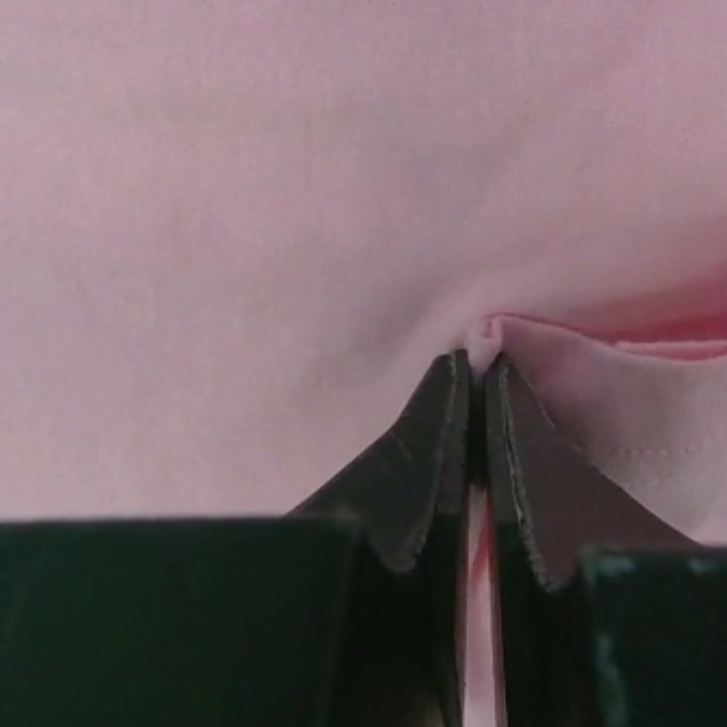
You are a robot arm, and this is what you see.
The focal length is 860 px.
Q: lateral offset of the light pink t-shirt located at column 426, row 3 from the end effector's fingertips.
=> 8 millimeters to the left
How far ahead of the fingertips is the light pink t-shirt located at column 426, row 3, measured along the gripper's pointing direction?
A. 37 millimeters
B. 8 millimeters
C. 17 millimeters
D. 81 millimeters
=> A.
